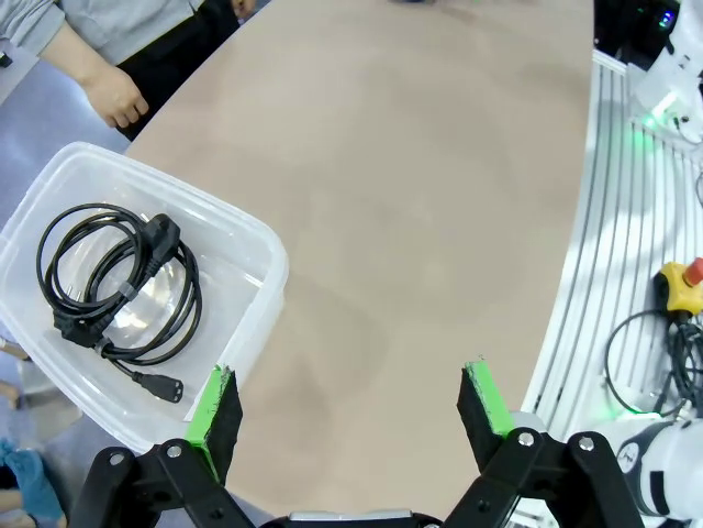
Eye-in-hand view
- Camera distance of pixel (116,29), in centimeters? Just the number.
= 51.2
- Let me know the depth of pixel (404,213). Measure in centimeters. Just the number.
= 44.2
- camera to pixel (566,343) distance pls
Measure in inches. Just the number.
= 20.8
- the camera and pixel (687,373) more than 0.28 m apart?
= Yes
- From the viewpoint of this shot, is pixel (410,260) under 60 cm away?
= Yes
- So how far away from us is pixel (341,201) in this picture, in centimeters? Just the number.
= 45.0
